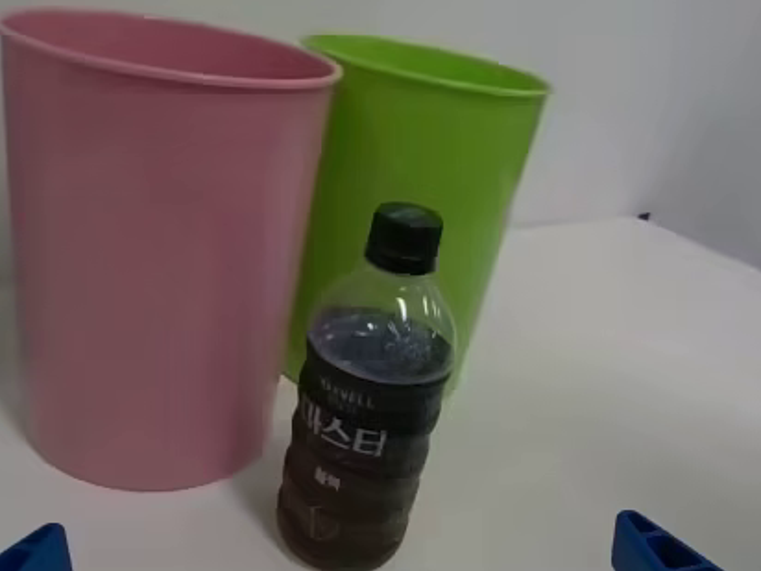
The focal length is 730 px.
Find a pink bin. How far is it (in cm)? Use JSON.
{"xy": [150, 241], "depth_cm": 32.1}
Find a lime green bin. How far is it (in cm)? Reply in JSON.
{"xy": [429, 146], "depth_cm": 41.3}
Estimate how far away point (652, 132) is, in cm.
95.2
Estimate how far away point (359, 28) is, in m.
0.637
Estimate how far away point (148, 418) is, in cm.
37.0
